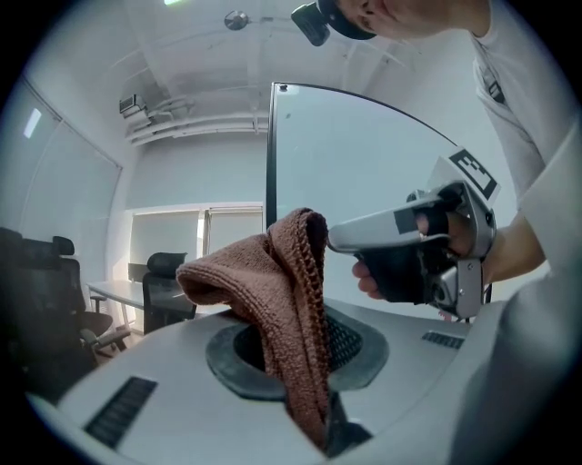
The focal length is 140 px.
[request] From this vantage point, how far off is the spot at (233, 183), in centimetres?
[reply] About 161.5 cm
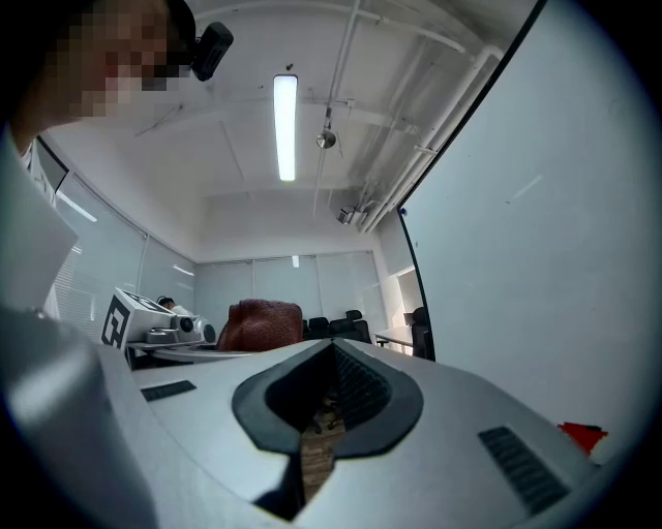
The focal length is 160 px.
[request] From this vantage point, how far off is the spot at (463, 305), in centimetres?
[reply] About 39.1 cm
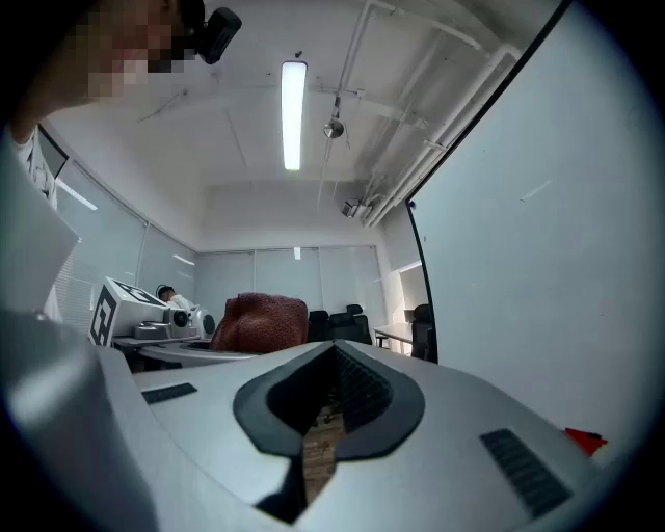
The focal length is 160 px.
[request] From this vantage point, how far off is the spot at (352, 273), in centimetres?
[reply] About 292.2 cm
